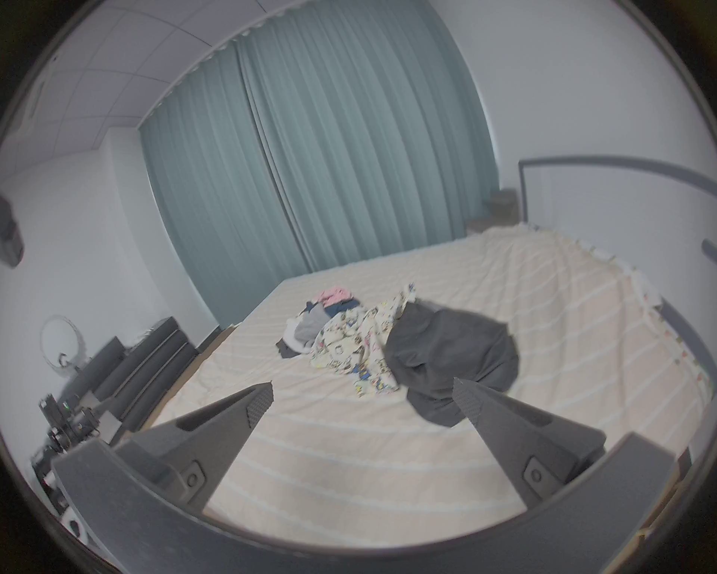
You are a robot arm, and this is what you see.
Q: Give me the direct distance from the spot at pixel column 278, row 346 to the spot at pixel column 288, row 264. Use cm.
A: roughly 113.3cm
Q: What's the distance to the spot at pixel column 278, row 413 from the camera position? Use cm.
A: roughly 46.0cm
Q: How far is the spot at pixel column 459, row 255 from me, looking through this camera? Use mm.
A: roughly 965mm
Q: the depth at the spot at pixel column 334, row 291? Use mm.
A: roughly 810mm
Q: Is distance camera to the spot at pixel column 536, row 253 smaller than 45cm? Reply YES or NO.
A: NO
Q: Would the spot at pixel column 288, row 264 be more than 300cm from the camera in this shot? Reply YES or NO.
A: NO
